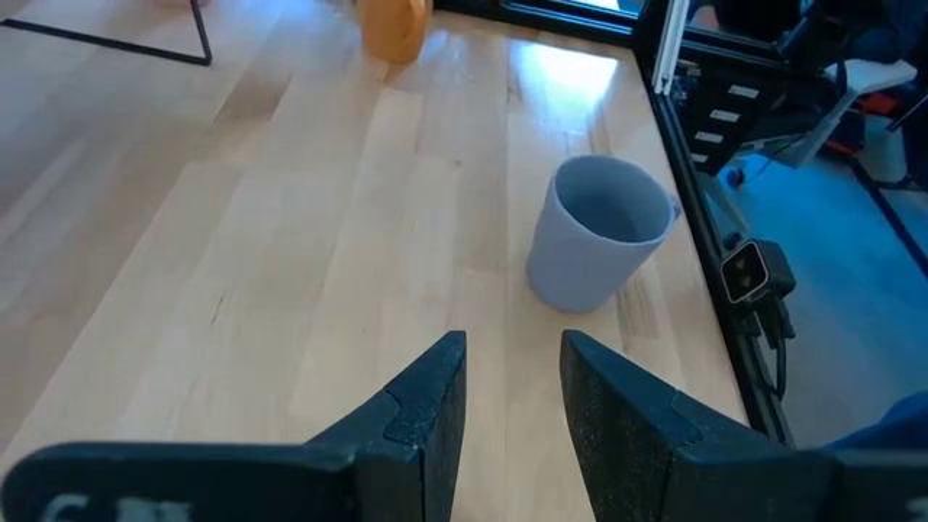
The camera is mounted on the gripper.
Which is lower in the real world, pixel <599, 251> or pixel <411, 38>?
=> It's pixel <411, 38>.
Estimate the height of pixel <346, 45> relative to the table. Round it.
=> It's 0.00 m up.
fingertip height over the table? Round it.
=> The tips are 0.21 m up.
